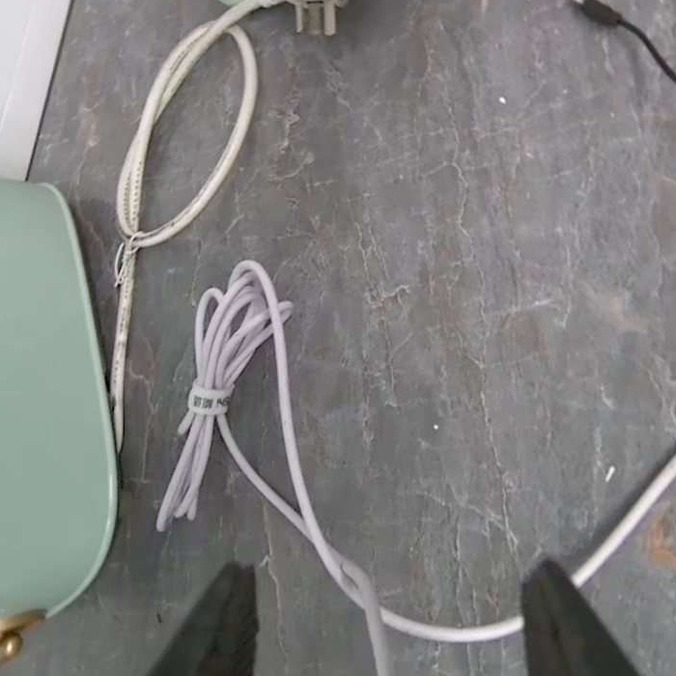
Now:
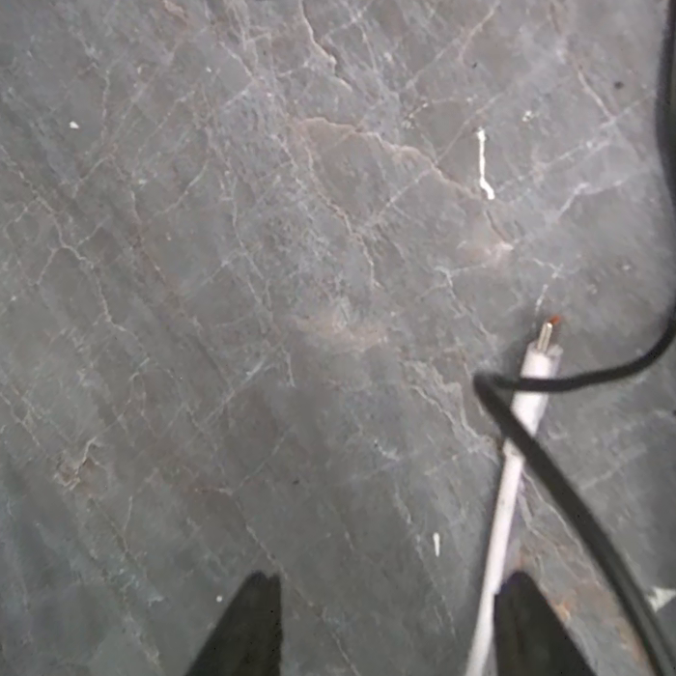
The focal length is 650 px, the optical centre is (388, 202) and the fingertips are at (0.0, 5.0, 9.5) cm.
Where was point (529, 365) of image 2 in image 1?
out of view
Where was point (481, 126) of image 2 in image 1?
out of view
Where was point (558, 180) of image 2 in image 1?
out of view
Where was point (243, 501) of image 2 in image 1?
[488, 376]
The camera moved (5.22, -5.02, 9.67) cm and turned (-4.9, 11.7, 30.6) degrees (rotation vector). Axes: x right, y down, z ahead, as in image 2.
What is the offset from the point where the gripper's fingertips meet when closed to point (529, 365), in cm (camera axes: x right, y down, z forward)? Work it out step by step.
Match in image 1: out of view, so can't triangulate
Estimated depth: about 15.3 cm
Right of the camera: about 3.3 cm
Down from the camera: about 3.6 cm
From the fingertips = (right, down, depth) - fingertips = (3.3, 3.6, 15.3) - (0.0, 5.0, 9.5) = (3.3, -1.4, 5.8) cm
Between the fingers? no
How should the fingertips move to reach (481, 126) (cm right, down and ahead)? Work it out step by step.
Match in image 1: out of view, so can't triangulate
Estimated depth: about 15.3 cm
Right of the camera = (x - centre x) * depth / focal length = (481 - 388) * 15.3 / 650 = 2.2 cm
Down from the camera = (y - centre y) * depth / focal length = (126 - 202) * 15.3 / 650 = -1.8 cm
From the fingertips = (right, down, depth) - fingertips = (2.2, -1.8, 15.3) - (0.0, 5.0, 9.5) = (2.2, -6.8, 5.8) cm
Between the fingers? no
